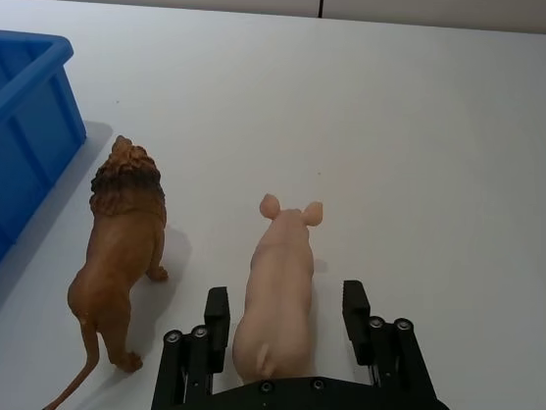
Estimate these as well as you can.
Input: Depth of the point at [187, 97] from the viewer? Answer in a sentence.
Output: Relative to the camera, the point at [187, 97] sits at a depth of 34.1 centimetres.
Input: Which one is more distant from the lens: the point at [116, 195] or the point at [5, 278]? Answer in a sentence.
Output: In this photo, of the point at [116, 195] and the point at [5, 278], the more distant one is the point at [5, 278].
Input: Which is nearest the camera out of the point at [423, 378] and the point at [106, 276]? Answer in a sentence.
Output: Looking at the point at [423, 378] and the point at [106, 276], the camera sits closer to the point at [423, 378].
